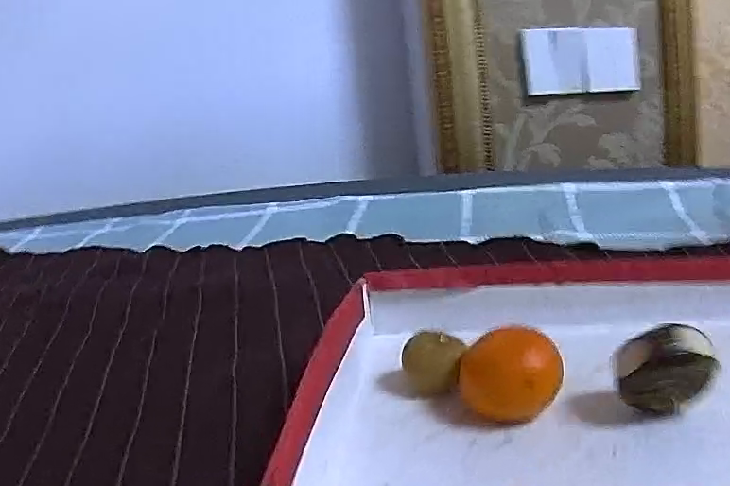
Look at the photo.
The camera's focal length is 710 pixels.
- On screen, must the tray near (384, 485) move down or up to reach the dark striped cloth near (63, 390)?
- up
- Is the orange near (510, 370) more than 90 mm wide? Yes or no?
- no
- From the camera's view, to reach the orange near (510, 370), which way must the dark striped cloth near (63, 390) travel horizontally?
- right
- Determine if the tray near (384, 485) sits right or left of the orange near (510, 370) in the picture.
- left
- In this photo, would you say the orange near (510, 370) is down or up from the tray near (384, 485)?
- up
